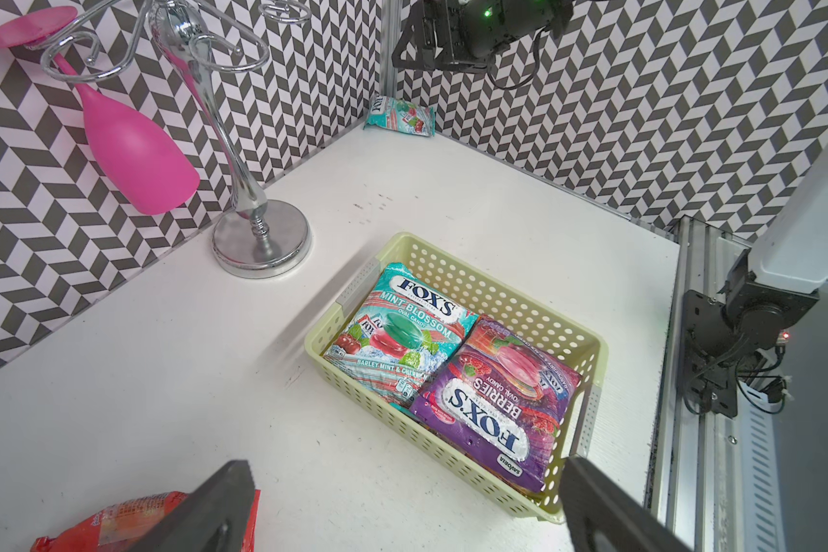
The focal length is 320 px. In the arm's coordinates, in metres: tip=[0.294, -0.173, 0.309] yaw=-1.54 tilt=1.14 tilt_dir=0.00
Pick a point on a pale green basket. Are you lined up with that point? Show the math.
Pale green basket: at (458, 280)
Spot straight below the gripper: (373, 529)
Error right in the picture ~ 0.109 m
Error up in the picture ~ 0.254 m
Picture right, in the arm's axes = (cos(yaw), sin(yaw)) = (cos(-1.54), sin(-1.54)) = (0.031, -1.000)
Picture up, in the arm's axes = (-sin(yaw), cos(yaw)) = (1.000, 0.031)
Move = error right * picture right + error up * picture up = 0.109 * (0.031, -1.000) + 0.254 * (1.000, 0.031) = (0.257, -0.101) m
Goal = tip + move = (0.294, -0.173) + (0.257, -0.101) = (0.551, -0.274) m
Distance to move = sqrt(0.257**2 + (-0.101)**2) = 0.276 m
Lined up (within 0.02 m)? 0.276 >= 0.02, so no
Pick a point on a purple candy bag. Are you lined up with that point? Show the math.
Purple candy bag: at (493, 403)
Spot straight below the gripper: (373, 529)
Error right in the picture ~ 0.120 m
Error up in the picture ~ 0.095 m
Picture right, in the arm's axes = (cos(yaw), sin(yaw)) = (cos(-1.54), sin(-1.54)) = (0.031, -1.000)
Picture up, in the arm's axes = (-sin(yaw), cos(yaw)) = (1.000, 0.031)
Move = error right * picture right + error up * picture up = 0.120 * (0.031, -1.000) + 0.095 * (1.000, 0.031) = (0.099, -0.117) m
Goal = tip + move = (0.294, -0.173) + (0.099, -0.117) = (0.393, -0.290) m
Distance to move = sqrt(0.099**2 + (-0.117)**2) = 0.153 m
Lined up (within 0.02 m)? 0.153 >= 0.02, so no
